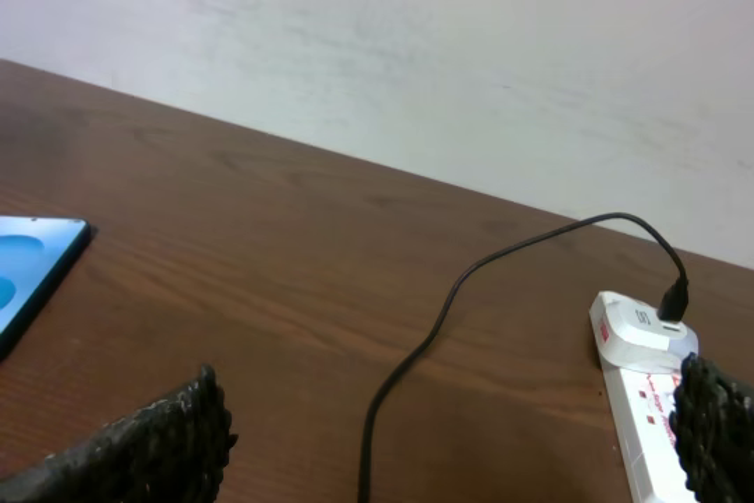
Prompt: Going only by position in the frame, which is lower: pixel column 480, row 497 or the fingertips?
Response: Pixel column 480, row 497

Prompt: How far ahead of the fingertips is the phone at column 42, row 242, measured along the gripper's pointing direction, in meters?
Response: 0.229 meters

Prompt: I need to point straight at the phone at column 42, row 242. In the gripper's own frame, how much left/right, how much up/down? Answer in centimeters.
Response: Left 29.6 centimeters; down 6.1 centimeters

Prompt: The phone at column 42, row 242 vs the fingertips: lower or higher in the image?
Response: Higher

